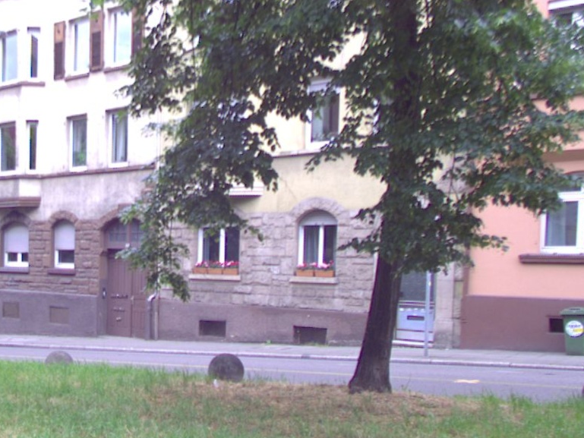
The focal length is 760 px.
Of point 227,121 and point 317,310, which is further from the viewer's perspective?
point 317,310

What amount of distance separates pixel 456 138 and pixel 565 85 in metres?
1.00

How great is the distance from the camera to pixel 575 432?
6093 millimetres

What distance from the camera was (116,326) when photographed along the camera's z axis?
23.8 meters

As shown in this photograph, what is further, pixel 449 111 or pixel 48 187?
pixel 48 187

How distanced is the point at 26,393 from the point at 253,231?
3205mm

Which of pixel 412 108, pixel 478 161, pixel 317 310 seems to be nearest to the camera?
pixel 478 161

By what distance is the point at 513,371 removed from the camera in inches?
549

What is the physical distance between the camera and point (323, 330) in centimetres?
1981

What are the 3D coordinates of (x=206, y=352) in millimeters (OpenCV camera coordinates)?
(-2098, 3187, 18552)

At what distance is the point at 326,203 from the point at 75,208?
9.12 metres

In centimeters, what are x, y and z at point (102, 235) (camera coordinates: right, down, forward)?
(-608, 48, 2399)

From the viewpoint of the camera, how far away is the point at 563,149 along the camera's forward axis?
7.11 m

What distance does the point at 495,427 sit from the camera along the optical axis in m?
6.23

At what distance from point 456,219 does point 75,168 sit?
65.3 feet

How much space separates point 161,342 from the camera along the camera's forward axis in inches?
871

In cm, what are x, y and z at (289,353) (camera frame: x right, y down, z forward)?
(-7, 304, 1792)

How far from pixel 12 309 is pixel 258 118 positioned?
21193 mm

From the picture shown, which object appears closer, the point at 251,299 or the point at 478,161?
the point at 478,161

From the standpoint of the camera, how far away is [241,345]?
20657mm

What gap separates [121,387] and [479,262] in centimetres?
409

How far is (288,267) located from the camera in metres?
20.4

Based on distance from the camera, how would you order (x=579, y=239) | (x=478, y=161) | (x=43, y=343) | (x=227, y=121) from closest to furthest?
(x=478, y=161)
(x=227, y=121)
(x=579, y=239)
(x=43, y=343)
